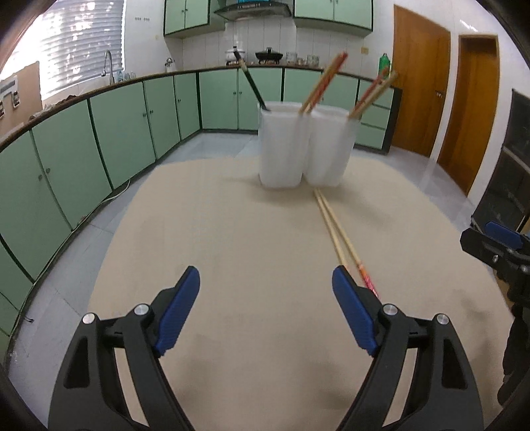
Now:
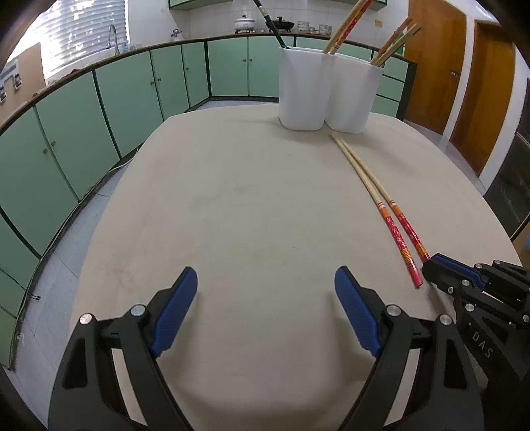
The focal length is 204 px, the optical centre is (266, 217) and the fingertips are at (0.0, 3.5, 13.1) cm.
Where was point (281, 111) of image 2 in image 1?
[261, 171]
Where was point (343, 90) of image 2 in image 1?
[319, 146]
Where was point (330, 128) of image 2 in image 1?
[308, 184]
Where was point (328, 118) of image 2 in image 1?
[306, 172]
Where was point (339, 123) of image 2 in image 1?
[316, 177]
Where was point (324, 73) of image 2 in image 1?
[300, 134]
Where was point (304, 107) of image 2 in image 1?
[281, 167]
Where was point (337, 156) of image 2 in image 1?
[314, 216]
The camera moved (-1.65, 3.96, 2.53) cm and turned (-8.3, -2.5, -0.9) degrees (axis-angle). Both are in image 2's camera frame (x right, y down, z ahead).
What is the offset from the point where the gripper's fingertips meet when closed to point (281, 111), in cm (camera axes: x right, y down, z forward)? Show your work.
Match in image 1: (261, 171)
Lens distortion: too large to triangulate
Depth ~ 27.2 cm
Right of the camera ~ 2.2 cm
Down from the camera ~ -15.6 cm
From the fingertips = (right, down, depth) - fingertips = (2.2, -15.6, 27.2) - (0.0, 3.5, 13.1) = (2.2, -19.1, 14.1) cm
Between the fingers? no
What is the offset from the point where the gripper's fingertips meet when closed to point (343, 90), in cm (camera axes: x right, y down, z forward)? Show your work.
Match in image 1: (319, 146)
Lens distortion: too large to triangulate
Depth ~ 23.3 cm
Right of the camera ~ 10.9 cm
Down from the camera ~ -18.0 cm
From the fingertips = (right, down, depth) - fingertips = (10.9, -18.0, 23.3) - (0.0, 3.5, 13.1) = (10.9, -21.5, 10.2) cm
Between the fingers? no
